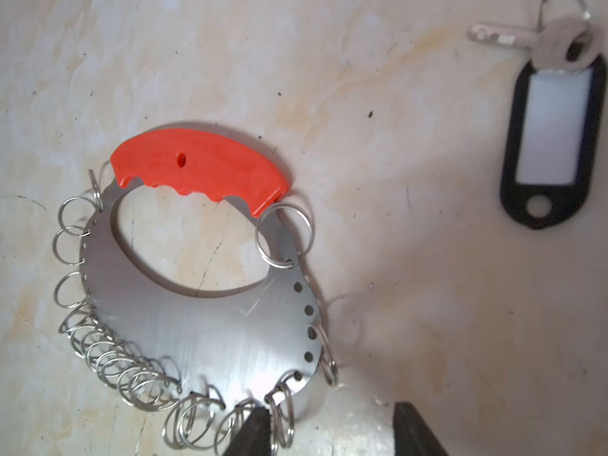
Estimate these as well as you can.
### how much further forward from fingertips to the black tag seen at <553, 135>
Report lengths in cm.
3.1 centimetres

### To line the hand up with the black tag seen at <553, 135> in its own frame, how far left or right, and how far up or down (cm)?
Right 6.6 centimetres, then up 7.8 centimetres

